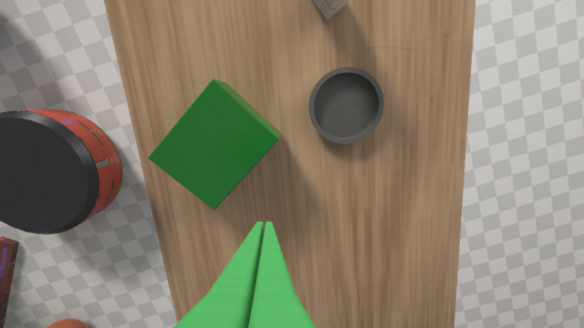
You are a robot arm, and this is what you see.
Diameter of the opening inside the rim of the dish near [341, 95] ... 5 cm
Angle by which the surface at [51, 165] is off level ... 0°
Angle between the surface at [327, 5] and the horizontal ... 90°
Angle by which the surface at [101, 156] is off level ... 90°
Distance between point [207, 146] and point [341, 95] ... 10 cm
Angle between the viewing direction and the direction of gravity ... 13°
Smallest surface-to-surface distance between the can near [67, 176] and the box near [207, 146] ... 4 cm
